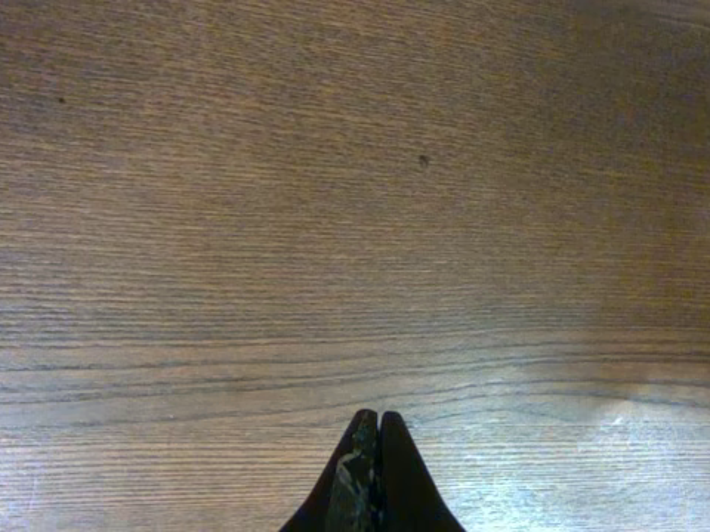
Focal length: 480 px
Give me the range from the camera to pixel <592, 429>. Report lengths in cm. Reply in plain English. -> From where the picture was taken, pixel <592, 429> is about 20.7 centimetres away.
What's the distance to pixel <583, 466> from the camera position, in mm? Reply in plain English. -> Pixel <583, 466> sits 210 millimetres from the camera.
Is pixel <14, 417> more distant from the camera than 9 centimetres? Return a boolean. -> True
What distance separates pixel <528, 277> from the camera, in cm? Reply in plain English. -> Measured from the camera, pixel <528, 277> is 19.0 centimetres away.
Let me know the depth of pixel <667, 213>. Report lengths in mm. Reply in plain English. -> The camera sees pixel <667, 213> at a depth of 194 millimetres.
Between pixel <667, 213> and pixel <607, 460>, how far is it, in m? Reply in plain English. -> The distance separating pixel <607, 460> and pixel <667, 213> is roughly 0.115 metres.
